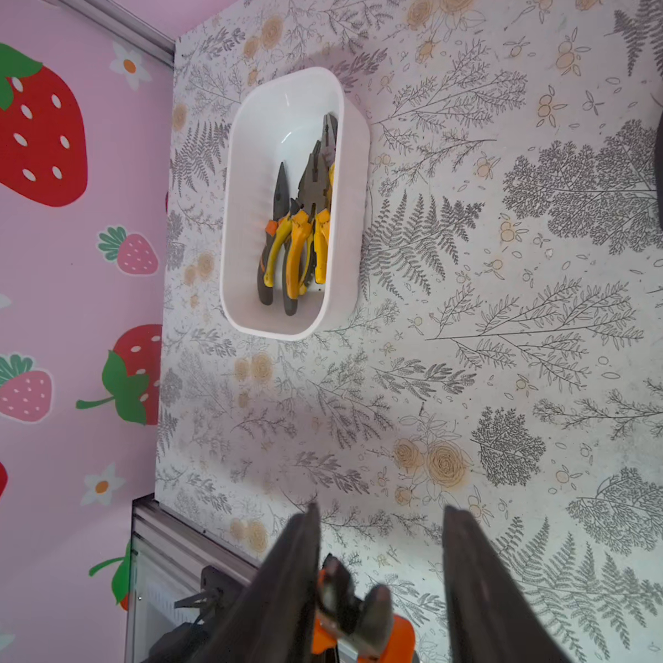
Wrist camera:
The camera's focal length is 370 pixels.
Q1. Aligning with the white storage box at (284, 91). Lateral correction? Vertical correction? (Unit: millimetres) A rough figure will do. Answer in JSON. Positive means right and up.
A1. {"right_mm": -103, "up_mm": 118}

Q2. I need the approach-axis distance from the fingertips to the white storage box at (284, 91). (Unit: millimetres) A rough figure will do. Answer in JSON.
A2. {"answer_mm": 404}

